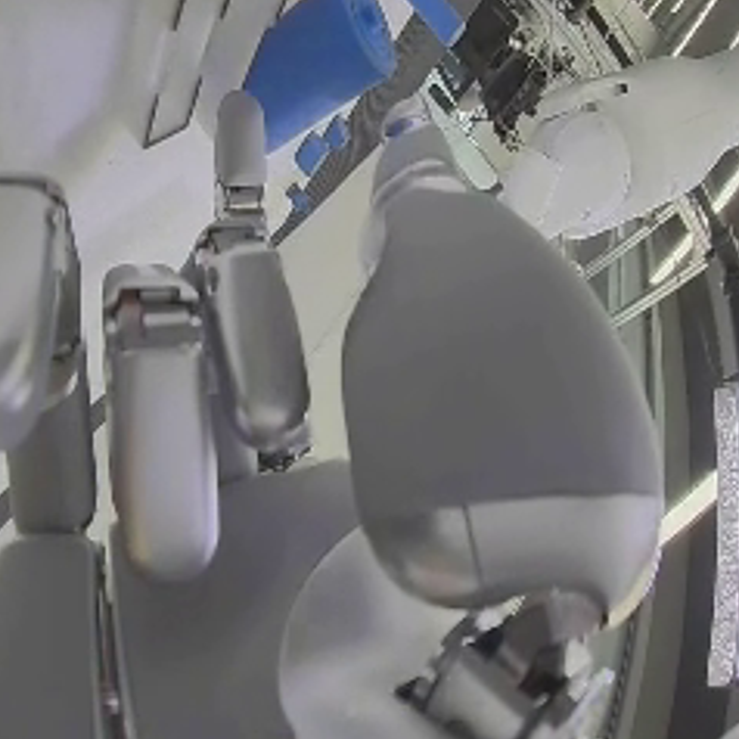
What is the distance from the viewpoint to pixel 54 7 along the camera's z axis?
5.6 cm

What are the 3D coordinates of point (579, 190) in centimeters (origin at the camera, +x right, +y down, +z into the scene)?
(17.5, -10.7, 30.7)

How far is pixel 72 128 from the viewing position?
0.282 ft

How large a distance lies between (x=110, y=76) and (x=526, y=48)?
1688 mm

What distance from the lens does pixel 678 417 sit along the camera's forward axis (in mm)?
2275

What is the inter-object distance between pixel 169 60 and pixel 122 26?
14 millimetres

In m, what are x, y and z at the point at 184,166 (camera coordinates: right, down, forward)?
(-0.079, -0.067, 0.157)

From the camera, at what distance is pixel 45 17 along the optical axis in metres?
0.06

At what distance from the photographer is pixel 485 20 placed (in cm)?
136.7

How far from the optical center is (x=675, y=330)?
248.5 centimetres

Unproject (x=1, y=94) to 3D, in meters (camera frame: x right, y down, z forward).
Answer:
(-0.081, -0.042, 0.059)

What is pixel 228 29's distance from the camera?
0.09 m

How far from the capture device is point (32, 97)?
0.07m

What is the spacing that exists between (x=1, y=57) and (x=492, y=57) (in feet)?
5.79

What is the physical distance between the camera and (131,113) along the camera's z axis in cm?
9.6
